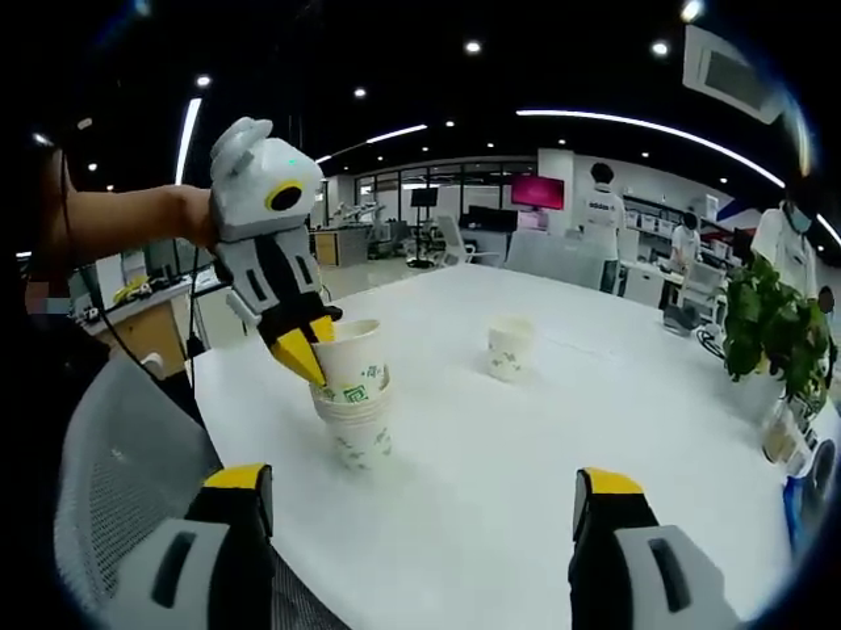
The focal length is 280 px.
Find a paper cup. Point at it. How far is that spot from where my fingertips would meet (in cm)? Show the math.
Where the fingertips would meet: at (444, 448), depth: about 12.8 cm
Paper cup: at (513, 334), depth: about 37.7 cm
Ahead = object depth - fingertip depth = 37.7 - 12.8 = 24.9 cm
Right of the fingertips: about 11.8 cm
Down from the fingertips: about -5.8 cm
Distance = sqrt(ahead^2 + right^2 + down^2) = sqrt(24.9^2 + 11.8^2 + (-5.8)^2) = 28.2 cm
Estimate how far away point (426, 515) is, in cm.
21.5
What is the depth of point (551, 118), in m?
2.97
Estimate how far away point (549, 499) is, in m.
0.22
